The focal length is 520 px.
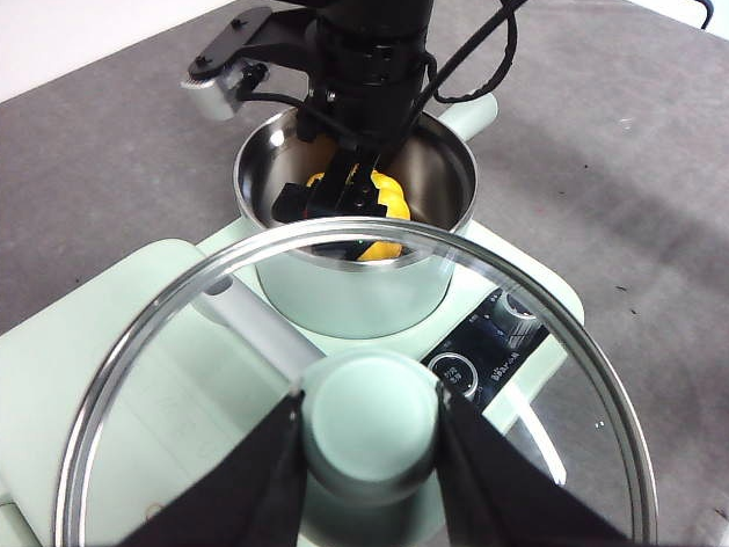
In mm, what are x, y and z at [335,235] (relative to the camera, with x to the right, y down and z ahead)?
(-10, -13, 183)

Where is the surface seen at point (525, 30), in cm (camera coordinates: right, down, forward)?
(21.8, -32.9, 71.5)

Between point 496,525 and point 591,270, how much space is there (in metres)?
0.44

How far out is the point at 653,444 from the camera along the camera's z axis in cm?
37.7

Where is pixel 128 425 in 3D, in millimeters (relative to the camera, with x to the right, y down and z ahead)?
(-130, 84, 293)

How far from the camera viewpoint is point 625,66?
66.7 cm

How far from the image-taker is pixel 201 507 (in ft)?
0.25

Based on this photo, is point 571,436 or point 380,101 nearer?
point 380,101

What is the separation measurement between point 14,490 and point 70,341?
0.09 metres

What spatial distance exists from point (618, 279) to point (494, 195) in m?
0.14

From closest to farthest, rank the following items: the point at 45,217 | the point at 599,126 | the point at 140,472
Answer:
the point at 140,472 < the point at 45,217 < the point at 599,126

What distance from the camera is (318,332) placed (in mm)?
364

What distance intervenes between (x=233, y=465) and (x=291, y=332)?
20.3cm

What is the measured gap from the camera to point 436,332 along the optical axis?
36.7 centimetres

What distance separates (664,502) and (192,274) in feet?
1.15

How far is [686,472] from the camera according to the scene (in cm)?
36.5

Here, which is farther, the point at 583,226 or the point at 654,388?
the point at 583,226

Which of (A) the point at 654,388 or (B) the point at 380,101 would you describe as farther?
(A) the point at 654,388

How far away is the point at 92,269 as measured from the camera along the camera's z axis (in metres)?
0.46

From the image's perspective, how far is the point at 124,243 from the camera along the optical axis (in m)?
0.48

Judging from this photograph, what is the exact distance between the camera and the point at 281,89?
62.5 cm

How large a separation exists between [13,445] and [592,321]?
1.353 ft

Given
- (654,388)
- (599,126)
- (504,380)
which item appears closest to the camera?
(504,380)
